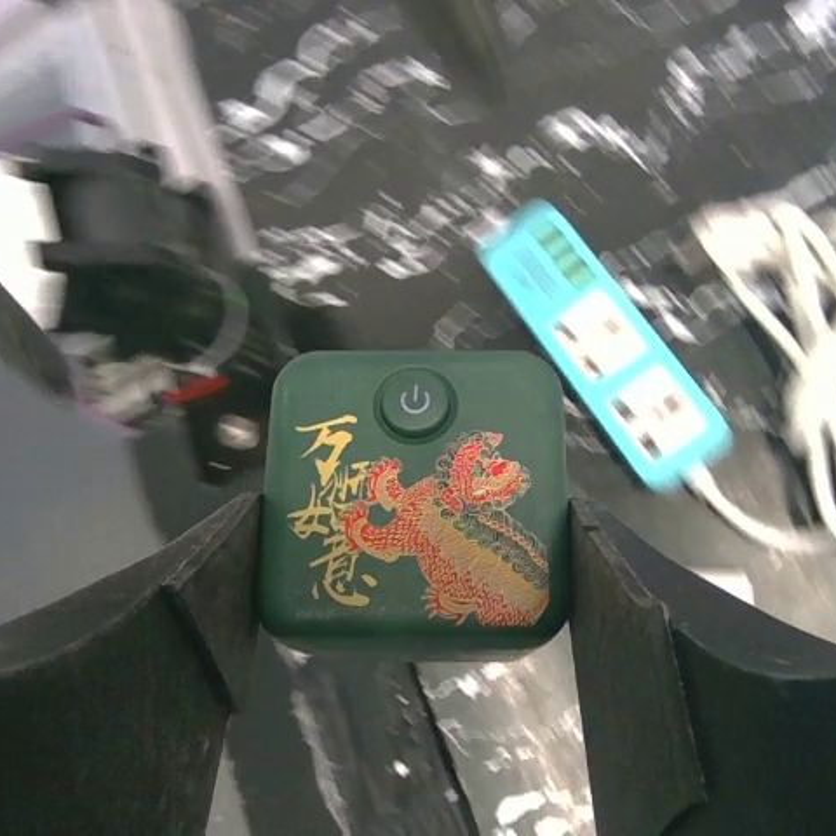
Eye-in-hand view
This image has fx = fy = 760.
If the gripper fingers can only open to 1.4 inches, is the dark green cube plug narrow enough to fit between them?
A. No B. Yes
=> A
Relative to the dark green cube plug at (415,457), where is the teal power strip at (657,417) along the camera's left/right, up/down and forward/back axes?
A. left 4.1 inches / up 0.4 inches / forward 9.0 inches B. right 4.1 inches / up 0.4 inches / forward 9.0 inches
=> B
